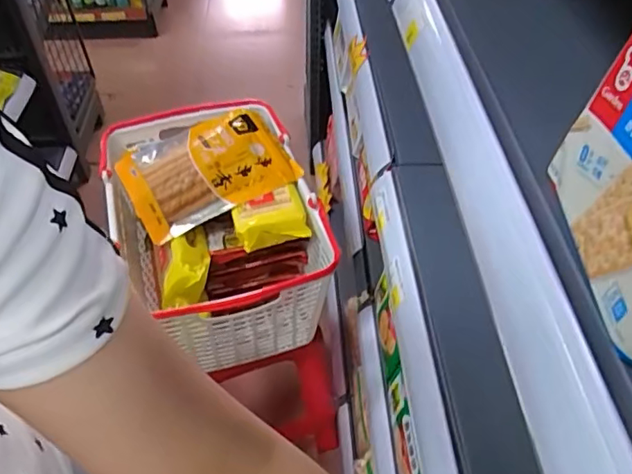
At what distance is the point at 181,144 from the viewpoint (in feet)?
2.719

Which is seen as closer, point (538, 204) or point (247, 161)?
point (538, 204)

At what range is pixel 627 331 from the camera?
0.775 ft

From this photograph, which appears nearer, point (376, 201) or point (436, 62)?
point (436, 62)

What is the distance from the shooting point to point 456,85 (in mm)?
408

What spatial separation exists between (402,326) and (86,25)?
2012 mm

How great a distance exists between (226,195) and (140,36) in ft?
5.153

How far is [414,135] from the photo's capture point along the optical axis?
125.3cm

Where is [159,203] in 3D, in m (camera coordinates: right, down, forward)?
(-0.231, -0.049, 0.797)

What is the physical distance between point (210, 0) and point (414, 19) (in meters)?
2.442

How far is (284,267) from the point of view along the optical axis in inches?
33.80

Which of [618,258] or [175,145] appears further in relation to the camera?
[175,145]

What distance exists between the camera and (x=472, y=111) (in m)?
0.381

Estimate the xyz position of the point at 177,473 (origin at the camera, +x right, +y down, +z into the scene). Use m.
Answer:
(-0.061, 0.104, 0.239)

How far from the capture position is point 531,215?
12.25 inches

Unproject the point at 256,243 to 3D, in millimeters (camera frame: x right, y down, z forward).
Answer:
(-85, 9, 781)

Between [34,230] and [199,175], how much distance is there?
0.619 m

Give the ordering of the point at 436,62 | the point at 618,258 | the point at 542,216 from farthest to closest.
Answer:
the point at 436,62
the point at 542,216
the point at 618,258

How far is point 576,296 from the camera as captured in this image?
0.882 ft

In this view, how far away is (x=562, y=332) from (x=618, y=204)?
6.4 cm

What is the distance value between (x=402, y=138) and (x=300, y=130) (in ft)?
2.268

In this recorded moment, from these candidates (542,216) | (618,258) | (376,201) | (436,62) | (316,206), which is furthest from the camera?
(316,206)

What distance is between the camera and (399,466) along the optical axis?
27.43 inches
